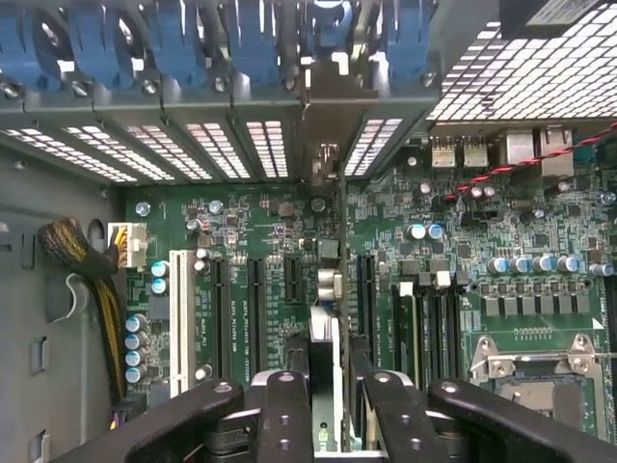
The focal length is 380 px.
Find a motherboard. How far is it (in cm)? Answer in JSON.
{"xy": [476, 285], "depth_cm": 21.6}
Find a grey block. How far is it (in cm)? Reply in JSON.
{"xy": [157, 303], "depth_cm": 20.8}
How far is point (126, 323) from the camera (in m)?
0.205
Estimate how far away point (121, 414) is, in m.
0.187
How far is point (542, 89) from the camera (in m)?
0.150
